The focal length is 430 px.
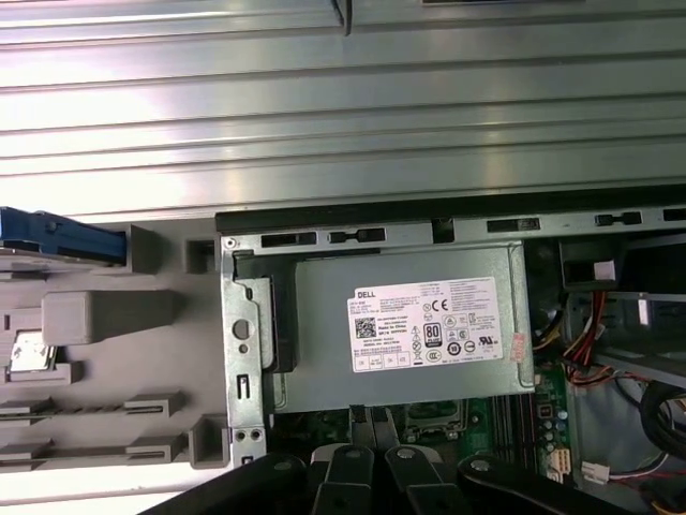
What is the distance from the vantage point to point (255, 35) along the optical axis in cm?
38.5

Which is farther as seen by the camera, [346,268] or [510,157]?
[510,157]

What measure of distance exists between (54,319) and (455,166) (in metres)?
0.32

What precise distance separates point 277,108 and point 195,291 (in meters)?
0.18

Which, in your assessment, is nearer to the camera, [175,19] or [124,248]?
[124,248]

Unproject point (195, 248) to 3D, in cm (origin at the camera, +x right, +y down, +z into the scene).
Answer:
(-11.8, -1.2, 33.8)

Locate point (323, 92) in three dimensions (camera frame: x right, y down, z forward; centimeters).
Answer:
(-1.8, -15.5, 38.4)

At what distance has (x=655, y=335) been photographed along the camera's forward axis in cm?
36.4

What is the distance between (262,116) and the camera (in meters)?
0.38

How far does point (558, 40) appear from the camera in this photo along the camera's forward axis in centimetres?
39.2

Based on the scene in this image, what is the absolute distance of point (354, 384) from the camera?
0.21m

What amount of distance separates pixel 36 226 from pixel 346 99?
264mm

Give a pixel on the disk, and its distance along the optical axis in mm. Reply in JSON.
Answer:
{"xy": [54, 236], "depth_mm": 246}

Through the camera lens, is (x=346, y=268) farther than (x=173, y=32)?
No

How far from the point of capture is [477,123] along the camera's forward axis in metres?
0.39

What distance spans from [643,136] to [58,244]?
0.48 m

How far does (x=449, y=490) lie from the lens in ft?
0.30

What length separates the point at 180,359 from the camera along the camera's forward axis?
362 millimetres
